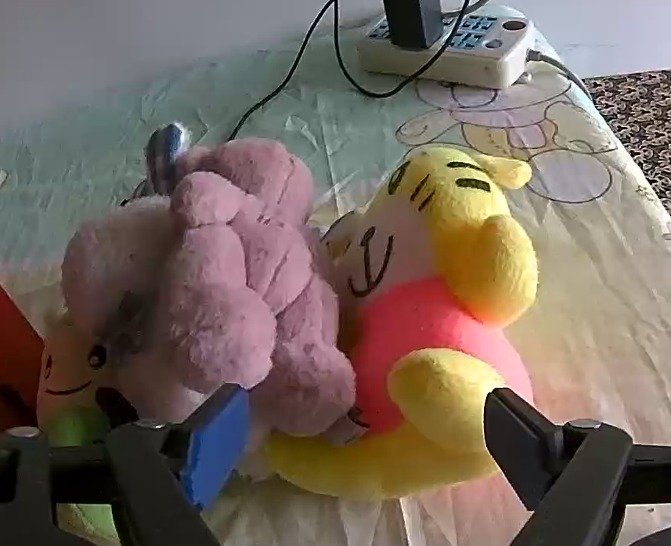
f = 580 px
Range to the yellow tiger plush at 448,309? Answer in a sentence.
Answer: The z-distance from the camera to the yellow tiger plush at 448,309 is 22.6 centimetres.
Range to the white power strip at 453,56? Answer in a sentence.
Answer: The z-distance from the camera to the white power strip at 453,56 is 49.1 centimetres.
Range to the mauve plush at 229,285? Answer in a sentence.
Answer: The z-distance from the camera to the mauve plush at 229,285 is 19.2 centimetres.
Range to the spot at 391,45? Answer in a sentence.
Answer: The z-distance from the camera to the spot at 391,45 is 51.5 centimetres.
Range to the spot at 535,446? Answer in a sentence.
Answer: The z-distance from the camera to the spot at 535,446 is 9.6 centimetres.
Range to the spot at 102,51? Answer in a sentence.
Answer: The z-distance from the camera to the spot at 102,51 is 61.4 centimetres.
